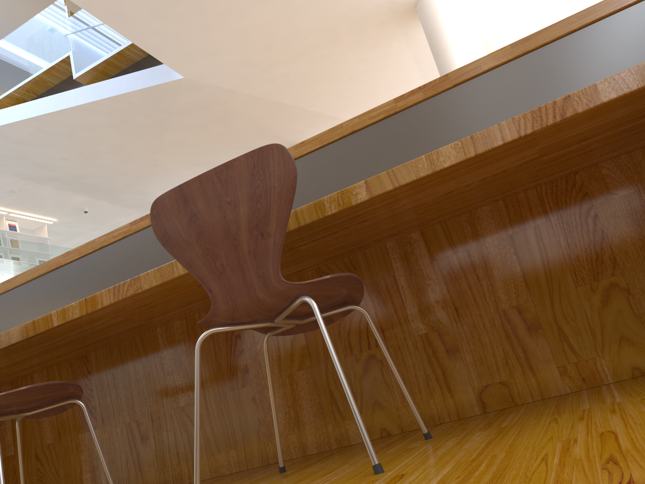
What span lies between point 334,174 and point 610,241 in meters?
0.87

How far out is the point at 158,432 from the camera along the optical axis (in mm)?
2011

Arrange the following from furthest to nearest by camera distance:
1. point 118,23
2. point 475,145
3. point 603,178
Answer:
point 118,23 > point 603,178 > point 475,145

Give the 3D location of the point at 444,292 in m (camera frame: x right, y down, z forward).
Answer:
(0.36, 0.15, 1.65)

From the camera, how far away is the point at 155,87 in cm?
588

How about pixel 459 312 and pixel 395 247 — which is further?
pixel 395 247

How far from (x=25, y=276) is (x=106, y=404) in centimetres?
76

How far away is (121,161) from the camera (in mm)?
8282

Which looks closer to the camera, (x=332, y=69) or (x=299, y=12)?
(x=299, y=12)

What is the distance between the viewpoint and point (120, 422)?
6.85 ft

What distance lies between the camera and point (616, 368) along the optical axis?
144 centimetres

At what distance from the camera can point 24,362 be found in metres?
2.05

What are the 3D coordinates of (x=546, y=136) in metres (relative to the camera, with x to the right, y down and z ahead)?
(0.49, -0.23, 1.22)

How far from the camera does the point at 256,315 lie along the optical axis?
1228mm

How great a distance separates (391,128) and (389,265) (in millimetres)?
465

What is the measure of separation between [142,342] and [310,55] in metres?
4.23

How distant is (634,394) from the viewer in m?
1.11

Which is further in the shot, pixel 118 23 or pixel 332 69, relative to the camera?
pixel 332 69

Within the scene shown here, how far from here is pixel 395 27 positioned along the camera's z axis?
5383 millimetres

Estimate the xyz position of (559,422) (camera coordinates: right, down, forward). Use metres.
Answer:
(0.43, 0.33, 1.01)

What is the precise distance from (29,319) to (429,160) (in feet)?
6.54

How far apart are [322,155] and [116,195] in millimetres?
9034

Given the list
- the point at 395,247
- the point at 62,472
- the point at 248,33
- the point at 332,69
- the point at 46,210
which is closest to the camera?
the point at 395,247
